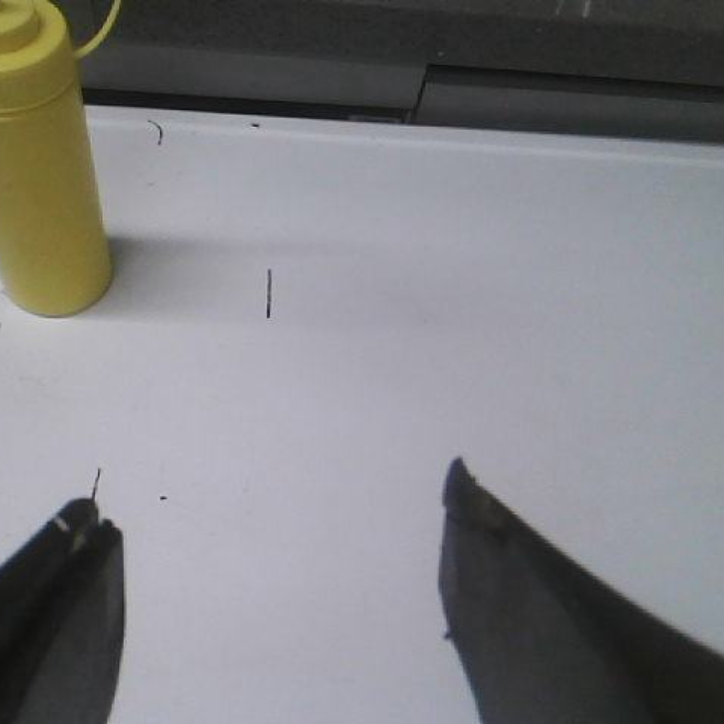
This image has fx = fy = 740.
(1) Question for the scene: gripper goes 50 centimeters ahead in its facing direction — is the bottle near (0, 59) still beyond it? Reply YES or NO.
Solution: NO
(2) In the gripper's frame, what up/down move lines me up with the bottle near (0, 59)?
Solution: up: 7.2 centimeters
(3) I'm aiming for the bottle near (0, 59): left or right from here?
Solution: left
